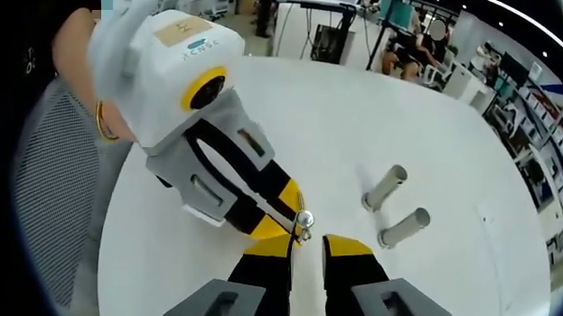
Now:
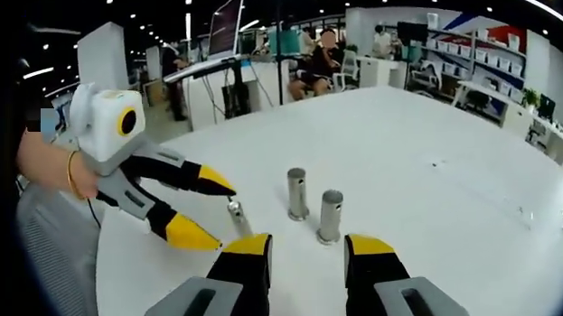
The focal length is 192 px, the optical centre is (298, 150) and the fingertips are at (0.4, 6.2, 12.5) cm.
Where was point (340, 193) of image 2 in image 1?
[428, 216]
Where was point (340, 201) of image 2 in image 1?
[426, 224]
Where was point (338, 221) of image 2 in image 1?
[409, 236]
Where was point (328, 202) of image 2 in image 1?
[416, 219]
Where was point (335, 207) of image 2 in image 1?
[419, 226]
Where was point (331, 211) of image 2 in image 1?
[412, 226]
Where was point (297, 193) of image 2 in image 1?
[387, 189]
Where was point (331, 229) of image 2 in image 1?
[396, 237]
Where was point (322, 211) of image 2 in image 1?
[404, 221]
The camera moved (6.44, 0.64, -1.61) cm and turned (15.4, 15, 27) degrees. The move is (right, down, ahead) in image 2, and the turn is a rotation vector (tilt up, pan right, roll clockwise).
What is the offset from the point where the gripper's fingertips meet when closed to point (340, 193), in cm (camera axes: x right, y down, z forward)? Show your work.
In image 1: (428, 216)
Lens distortion: too large to triangulate
Depth ≈ 16.5 cm
Right of the camera = (x - centre x) · depth / focal length = (340 - 298) · 16.5 / 192 = 3.6 cm
Down from the camera = (y - centre y) · depth / focal length = (193 - 150) · 16.5 / 192 = 3.7 cm
From the fingertips = (right, down, depth) - fingertips = (3.6, 3.7, 16.5) - (0.4, 6.2, 12.5) = (3.2, -2.5, 4.0) cm
If I closed now, would that point be between the fingertips? no
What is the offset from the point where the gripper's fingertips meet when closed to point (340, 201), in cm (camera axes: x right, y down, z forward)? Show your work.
In image 1: (426, 224)
Lens distortion: too large to triangulate
Depth ≈ 15.9 cm
Right of the camera ≈ 3.6 cm
Down from the camera ≈ 4.4 cm
From the fingertips = (right, down, depth) - fingertips = (3.6, 4.4, 15.9) - (0.4, 6.2, 12.5) = (3.2, -1.8, 3.4) cm
If I closed now, would that point be between the fingertips? no
